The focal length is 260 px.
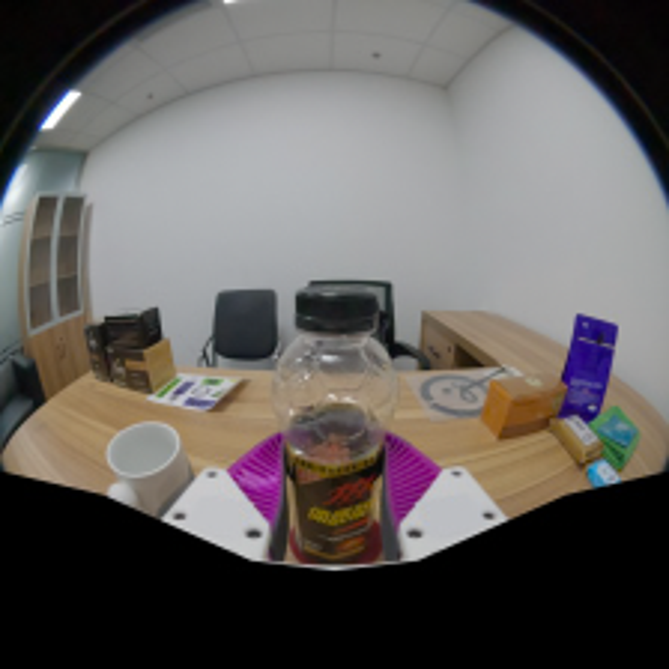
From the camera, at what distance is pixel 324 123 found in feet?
4.32

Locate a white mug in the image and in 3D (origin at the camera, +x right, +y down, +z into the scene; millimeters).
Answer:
[144, 461], at (-214, 144, 202)

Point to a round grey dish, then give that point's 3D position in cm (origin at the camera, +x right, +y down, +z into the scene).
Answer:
(455, 389), at (24.3, 11.6, 48.5)

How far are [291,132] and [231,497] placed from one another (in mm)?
1892

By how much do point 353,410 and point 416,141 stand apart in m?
1.92

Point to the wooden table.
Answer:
(91, 419)

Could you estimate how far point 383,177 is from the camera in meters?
1.44

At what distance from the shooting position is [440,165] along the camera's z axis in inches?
55.45

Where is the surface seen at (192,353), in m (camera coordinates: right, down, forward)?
(-1.065, 0.155, 1.727)

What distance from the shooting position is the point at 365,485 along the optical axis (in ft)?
0.36

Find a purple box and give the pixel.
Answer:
[589,365]

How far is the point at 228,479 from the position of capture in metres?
0.09

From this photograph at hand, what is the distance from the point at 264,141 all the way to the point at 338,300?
6.046ft

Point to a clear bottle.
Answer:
[335,419]

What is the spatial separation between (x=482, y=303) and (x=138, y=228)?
2522mm

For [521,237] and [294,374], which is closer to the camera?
[294,374]

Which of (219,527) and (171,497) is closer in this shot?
(219,527)

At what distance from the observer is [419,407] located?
1.415ft

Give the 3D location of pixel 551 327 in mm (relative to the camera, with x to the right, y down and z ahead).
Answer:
(939, -26, 843)

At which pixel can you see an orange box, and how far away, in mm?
(524, 404), 299 mm

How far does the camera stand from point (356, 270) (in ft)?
5.26

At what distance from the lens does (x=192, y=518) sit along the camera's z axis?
58mm

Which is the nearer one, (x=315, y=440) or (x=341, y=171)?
(x=315, y=440)
